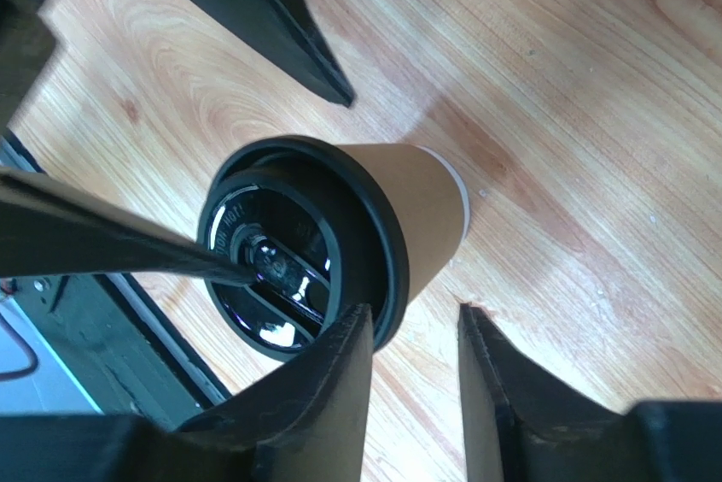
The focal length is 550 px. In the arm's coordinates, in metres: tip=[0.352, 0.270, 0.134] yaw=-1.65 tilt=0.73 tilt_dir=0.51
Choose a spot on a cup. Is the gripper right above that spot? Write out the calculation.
Cup: at (342, 218)
Spot straight below the gripper: (531, 223)
Gap right in the picture ≈ -0.035 m
Gap up in the picture ≈ 0.020 m
Picture right, in the arm's axes = (cos(yaw), sin(yaw)) = (cos(-1.65), sin(-1.65)) = (-0.079, -0.997)
Picture up, in the arm's axes = (-sin(yaw), cos(yaw)) = (0.997, -0.079)
Move = gap right * picture right + gap up * picture up = -0.035 * (-0.079, -0.997) + 0.020 * (0.997, -0.079) = (0.023, 0.033) m
Target = tip + move = (0.352, 0.270) + (0.023, 0.033) = (0.375, 0.303) m
Length of the move = sqrt(0.023^2 + 0.033^2) = 0.040 m
Lined up (within 0.02 m)? 0.040 >= 0.02, so no
